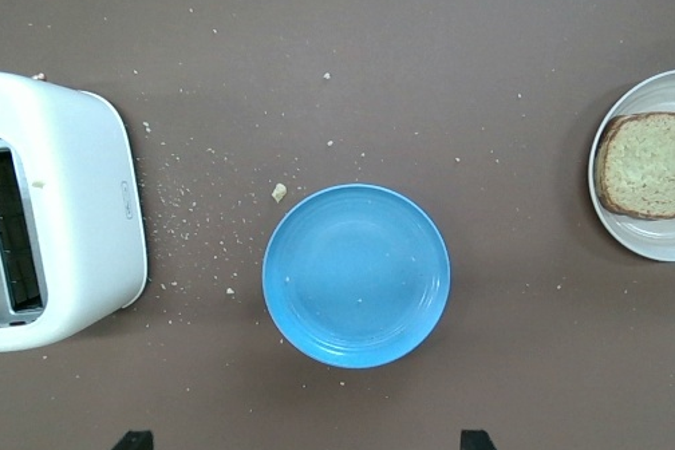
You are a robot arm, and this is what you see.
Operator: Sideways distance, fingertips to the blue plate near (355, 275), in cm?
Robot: right 2.4 centimeters
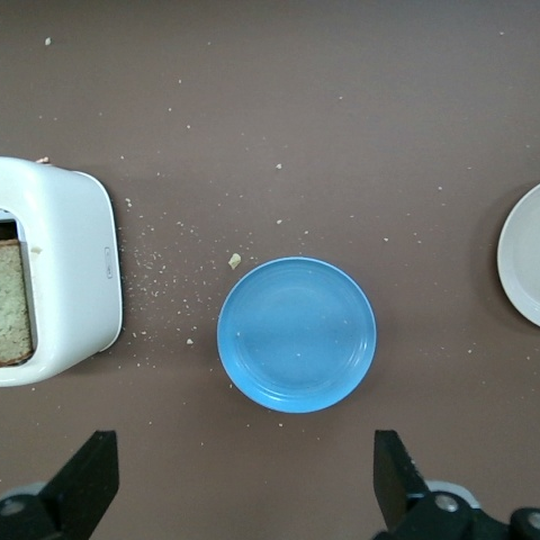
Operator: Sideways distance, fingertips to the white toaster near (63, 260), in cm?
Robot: left 19.6 centimeters
